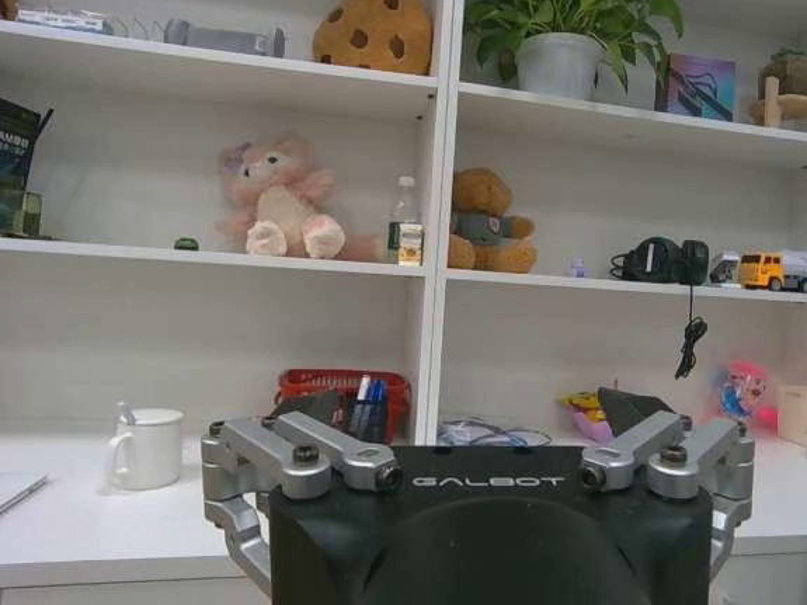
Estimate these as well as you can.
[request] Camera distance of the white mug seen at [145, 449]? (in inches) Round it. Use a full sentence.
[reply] The depth of the white mug seen at [145, 449] is 30 inches.
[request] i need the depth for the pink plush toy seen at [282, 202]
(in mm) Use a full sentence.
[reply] From where the picture was taken, the pink plush toy seen at [282, 202] is about 1065 millimetres away.
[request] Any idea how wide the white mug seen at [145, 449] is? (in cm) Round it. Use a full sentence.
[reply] The true width of the white mug seen at [145, 449] is 10 centimetres.
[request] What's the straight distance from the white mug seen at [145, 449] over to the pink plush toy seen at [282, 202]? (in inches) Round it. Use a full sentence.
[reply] Measured point to point, the white mug seen at [145, 449] and the pink plush toy seen at [282, 202] are 20 inches apart.
